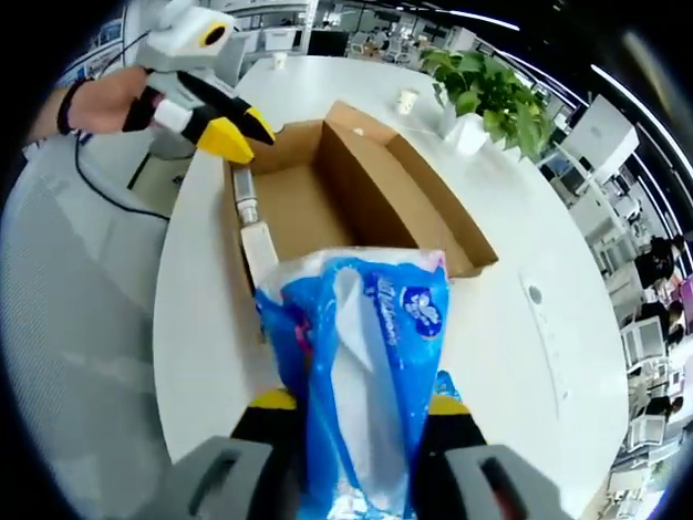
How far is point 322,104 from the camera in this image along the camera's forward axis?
544 mm

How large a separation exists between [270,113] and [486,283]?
0.600 meters

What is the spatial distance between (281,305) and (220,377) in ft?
0.584

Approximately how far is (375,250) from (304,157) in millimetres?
326

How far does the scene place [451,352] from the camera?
0.817 ft

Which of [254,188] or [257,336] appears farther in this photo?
[254,188]

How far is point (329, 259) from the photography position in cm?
9.3

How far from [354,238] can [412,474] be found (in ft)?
0.898

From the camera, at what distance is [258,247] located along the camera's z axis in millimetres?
208

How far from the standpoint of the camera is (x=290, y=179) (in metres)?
0.351

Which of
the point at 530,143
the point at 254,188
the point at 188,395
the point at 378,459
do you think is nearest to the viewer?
the point at 378,459

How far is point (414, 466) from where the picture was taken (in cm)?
5.4

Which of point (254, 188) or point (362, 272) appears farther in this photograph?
point (254, 188)

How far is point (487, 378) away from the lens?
0.235 m

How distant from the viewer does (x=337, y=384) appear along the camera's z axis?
0.217 feet

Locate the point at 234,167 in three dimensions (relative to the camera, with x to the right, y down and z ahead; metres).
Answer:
(-0.172, -0.144, 0.309)

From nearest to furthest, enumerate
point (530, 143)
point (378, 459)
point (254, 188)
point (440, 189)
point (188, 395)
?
point (378, 459) → point (188, 395) → point (254, 188) → point (440, 189) → point (530, 143)

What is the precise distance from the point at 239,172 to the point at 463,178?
1.475 feet

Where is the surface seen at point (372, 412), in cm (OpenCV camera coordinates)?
(0.8, 4.8, 6.3)

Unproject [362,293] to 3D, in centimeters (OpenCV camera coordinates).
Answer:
(0.5, 1.1, 7.8)

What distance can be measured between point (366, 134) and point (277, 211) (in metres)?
0.210

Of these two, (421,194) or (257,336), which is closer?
(257,336)

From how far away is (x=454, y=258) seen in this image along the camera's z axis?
278mm
